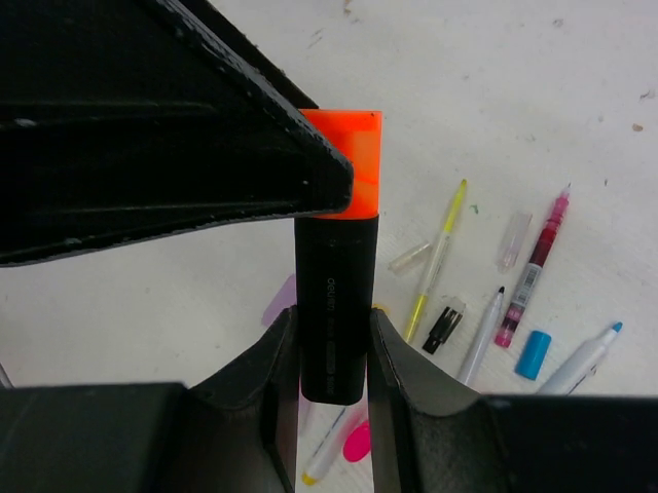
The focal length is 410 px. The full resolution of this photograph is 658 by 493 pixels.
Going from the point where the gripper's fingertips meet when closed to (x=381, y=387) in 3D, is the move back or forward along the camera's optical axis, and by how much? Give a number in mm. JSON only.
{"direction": "back", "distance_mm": 59}

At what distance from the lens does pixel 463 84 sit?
1.063 ft

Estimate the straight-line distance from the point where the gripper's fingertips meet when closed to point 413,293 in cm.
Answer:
15.1

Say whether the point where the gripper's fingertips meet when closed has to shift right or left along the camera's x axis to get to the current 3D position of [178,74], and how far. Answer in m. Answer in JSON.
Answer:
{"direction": "left", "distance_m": 0.028}

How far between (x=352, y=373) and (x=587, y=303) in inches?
7.76

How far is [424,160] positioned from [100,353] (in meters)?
0.312

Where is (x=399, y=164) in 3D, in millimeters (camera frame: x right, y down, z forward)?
(49, -69, 319)

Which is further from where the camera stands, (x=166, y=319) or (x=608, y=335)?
(x=166, y=319)

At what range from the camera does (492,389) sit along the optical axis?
10.24 inches

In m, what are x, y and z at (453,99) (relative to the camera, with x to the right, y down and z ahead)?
(0.094, -0.123, 0.323)

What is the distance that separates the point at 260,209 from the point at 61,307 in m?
0.364

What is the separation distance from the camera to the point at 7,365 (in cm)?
36.0

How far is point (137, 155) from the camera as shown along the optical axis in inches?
3.08

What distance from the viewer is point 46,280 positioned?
0.375 m

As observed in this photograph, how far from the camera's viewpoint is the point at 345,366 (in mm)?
141

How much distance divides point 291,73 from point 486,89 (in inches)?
6.78

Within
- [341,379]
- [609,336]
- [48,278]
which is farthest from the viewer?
[48,278]

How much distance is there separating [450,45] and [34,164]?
34.2 cm

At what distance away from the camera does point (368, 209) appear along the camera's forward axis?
0.403 ft

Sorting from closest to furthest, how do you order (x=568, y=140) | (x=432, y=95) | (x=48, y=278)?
(x=568, y=140) < (x=432, y=95) < (x=48, y=278)

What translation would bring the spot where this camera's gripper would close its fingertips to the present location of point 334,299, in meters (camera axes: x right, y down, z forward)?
(0.001, -0.003, -0.018)

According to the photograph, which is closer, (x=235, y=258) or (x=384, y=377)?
(x=384, y=377)

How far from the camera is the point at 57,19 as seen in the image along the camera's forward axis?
0.212 ft

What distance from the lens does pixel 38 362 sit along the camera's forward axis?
35.3 cm

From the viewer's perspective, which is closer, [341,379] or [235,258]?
[341,379]

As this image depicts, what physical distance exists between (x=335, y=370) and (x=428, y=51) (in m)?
0.301

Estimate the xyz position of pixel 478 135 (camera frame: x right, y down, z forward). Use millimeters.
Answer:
(109, -91, 309)
